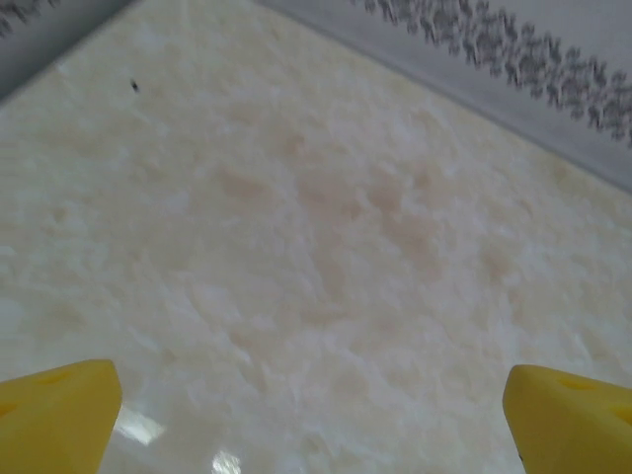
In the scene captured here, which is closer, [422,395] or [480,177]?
[422,395]

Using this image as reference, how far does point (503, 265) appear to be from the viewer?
15.85 inches

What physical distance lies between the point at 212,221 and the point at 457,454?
0.913 ft

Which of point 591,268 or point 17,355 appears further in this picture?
point 591,268

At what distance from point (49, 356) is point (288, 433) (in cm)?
17.7

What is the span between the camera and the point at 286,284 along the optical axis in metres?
0.335

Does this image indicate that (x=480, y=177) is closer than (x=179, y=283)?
No

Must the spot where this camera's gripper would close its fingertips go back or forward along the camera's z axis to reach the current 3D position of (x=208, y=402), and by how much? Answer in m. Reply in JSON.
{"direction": "forward", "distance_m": 0.185}

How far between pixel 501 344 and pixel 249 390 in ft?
0.770

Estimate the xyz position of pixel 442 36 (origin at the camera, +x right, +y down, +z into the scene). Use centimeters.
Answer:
(16.6, -25.4, 47.9)

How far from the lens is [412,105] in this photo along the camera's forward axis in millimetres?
482

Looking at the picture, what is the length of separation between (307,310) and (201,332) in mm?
87

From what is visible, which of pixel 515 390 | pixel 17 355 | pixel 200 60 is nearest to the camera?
pixel 515 390

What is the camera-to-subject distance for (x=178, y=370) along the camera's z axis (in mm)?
284

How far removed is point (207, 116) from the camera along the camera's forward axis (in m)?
0.397

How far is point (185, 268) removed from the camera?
1.049 ft

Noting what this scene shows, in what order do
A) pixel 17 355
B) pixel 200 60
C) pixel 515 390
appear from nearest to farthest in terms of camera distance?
pixel 515 390
pixel 17 355
pixel 200 60

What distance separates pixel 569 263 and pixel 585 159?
18.2 cm

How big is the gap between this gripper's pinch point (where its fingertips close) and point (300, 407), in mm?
219

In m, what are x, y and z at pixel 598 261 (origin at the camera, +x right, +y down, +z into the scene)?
(0.331, 0.024, 0.440)

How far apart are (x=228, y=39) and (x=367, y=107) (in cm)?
18.3

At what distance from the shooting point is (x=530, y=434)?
0.275 feet

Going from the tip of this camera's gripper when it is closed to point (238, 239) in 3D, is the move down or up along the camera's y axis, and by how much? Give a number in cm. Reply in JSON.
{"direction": "up", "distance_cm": 3.5}

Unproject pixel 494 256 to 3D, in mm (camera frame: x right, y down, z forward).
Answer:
(193, 17, 405)

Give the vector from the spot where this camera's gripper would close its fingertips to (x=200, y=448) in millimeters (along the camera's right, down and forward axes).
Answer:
(-75, 109, 171)

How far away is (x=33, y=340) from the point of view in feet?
0.884

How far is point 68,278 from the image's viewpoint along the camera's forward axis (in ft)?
0.963
